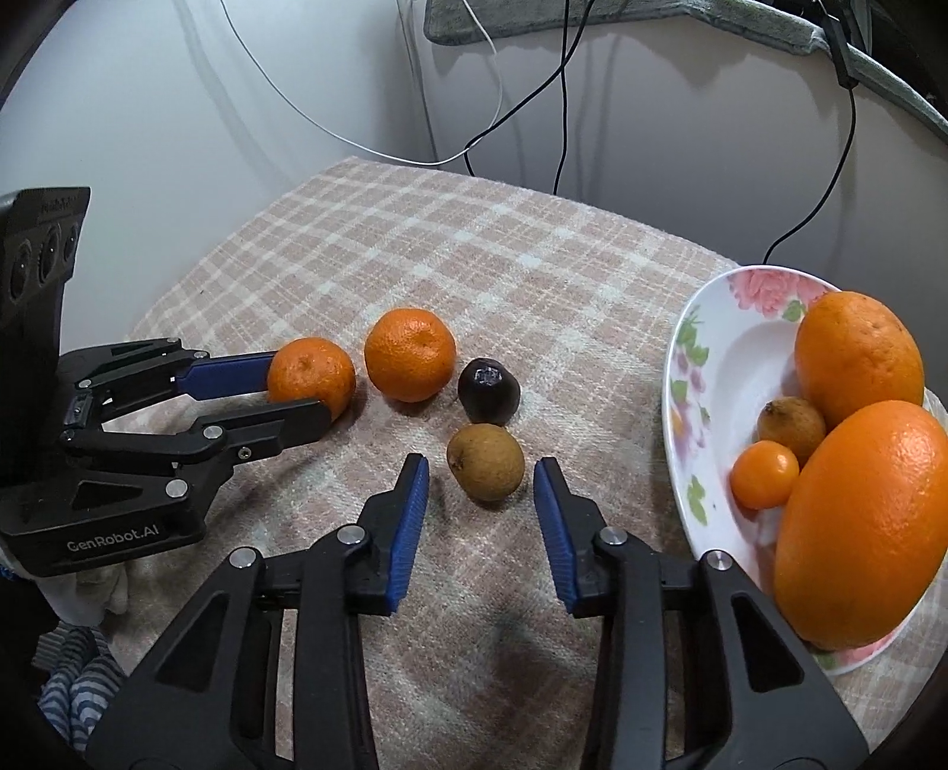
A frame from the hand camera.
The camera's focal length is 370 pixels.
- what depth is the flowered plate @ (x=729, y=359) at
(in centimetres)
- Approx. 11.9 centimetres
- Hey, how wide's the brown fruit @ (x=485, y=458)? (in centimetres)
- Approx. 2.3 centimetres
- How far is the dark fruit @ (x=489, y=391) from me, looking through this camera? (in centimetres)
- Approx. 12.6 centimetres
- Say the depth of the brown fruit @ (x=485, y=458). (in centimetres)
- Approx. 11.0 centimetres
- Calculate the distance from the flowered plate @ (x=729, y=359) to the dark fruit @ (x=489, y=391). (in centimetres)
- Approx. 9.6 centimetres
